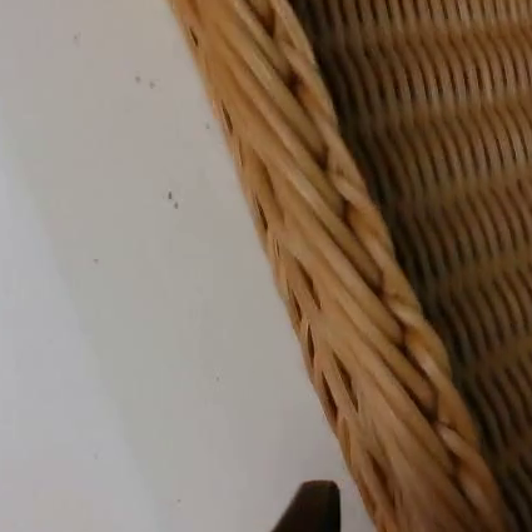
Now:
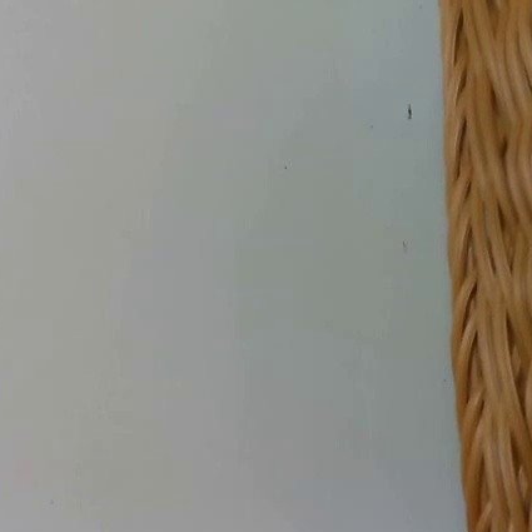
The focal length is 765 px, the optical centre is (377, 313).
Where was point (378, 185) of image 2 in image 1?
out of view
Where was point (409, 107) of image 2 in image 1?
out of view
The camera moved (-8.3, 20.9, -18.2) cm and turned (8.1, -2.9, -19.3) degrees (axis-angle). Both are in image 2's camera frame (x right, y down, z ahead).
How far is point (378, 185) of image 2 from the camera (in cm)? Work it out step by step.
In image 1: out of view, so can't triangulate
Depth by eye ≈ 30.3 cm
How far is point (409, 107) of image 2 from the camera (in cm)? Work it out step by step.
In image 1: out of view, so can't triangulate
Depth by eye ≈ 31.8 cm
